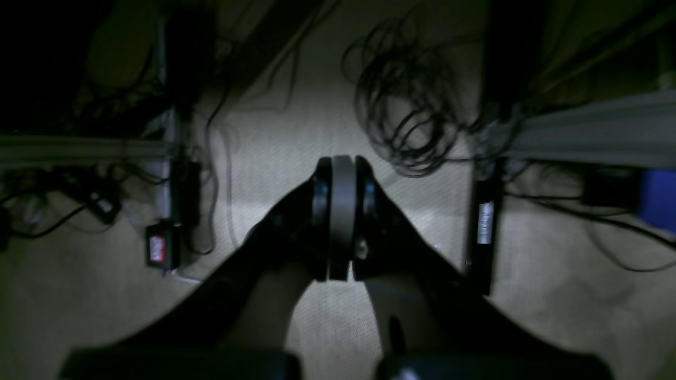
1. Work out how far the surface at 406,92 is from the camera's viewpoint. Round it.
19 inches
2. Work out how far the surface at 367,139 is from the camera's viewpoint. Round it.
20 inches
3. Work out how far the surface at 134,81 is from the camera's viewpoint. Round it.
21 inches
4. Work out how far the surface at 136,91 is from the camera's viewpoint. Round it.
21 inches
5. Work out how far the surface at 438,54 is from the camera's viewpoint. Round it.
18 inches
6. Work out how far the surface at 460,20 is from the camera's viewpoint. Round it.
18 inches
